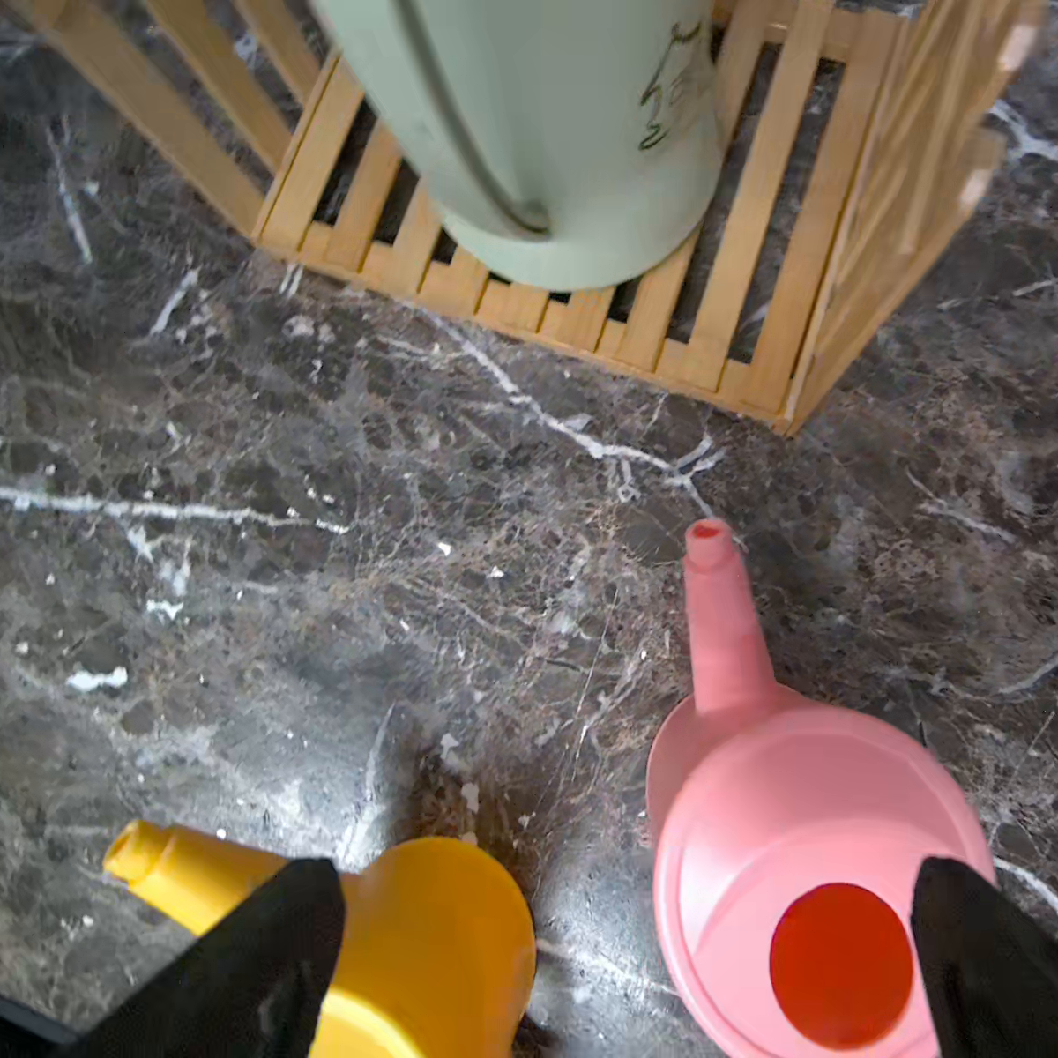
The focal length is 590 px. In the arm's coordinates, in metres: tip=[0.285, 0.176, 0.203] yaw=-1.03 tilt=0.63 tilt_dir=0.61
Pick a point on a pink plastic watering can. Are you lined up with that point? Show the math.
Pink plastic watering can: at (805, 806)
Spot straight below the gripper: (639, 726)
Gap right in the picture: about 0.048 m
Gap up in the picture: about -0.006 m
Picture right, in the arm's axes = (cos(yaw), sin(yaw)) = (cos(-1.03), sin(-1.03)) = (0.515, -0.857)
Picture up, in the arm's axes = (-sin(yaw), cos(yaw)) = (0.857, 0.515)
Move = gap right * picture right + gap up * picture up = 0.048 * (0.515, -0.857) + (-0.006) * (0.857, 0.515) = (0.020, -0.044) m
Target = tip + move = (0.285, 0.176) + (0.020, -0.044) = (0.305, 0.132) m
Length of the move = sqrt(0.020^2 + (-0.044)^2) = 0.048 m
Lined up (within 0.02 m)? 0.048 >= 0.02, so no
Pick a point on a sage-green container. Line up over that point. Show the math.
Sage-green container: at (547, 104)
Spot straight below the gripper: (639, 726)
Gap right in the picture: about -0.029 m
Gap up in the picture: about 0.198 m
Picture right, in the arm's axes = (cos(yaw), sin(yaw)) = (cos(-1.03), sin(-1.03)) = (0.515, -0.857)
Picture up, in the arm's axes = (-sin(yaw), cos(yaw)) = (0.857, 0.515)
Move = gap right * picture right + gap up * picture up = -0.029 * (0.515, -0.857) + 0.198 * (0.857, 0.515) = (0.155, 0.127) m
Target = tip + move = (0.285, 0.176) + (0.155, 0.127) = (0.440, 0.303) m
Length of the move = sqrt(0.155^2 + 0.127^2) = 0.200 m
Lined up already (within 0.02 m)? 0.200 >= 0.02, so no
